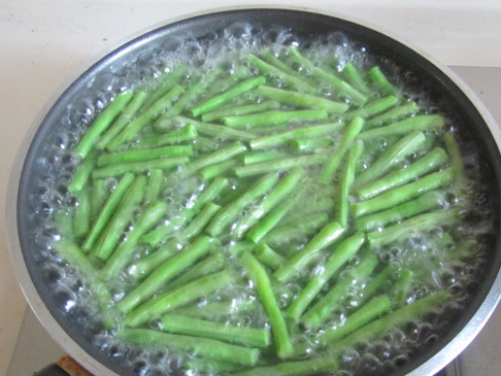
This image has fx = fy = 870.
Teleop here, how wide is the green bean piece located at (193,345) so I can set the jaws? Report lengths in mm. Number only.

8

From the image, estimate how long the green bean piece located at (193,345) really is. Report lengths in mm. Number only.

75

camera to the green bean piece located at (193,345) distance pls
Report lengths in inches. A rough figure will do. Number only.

18

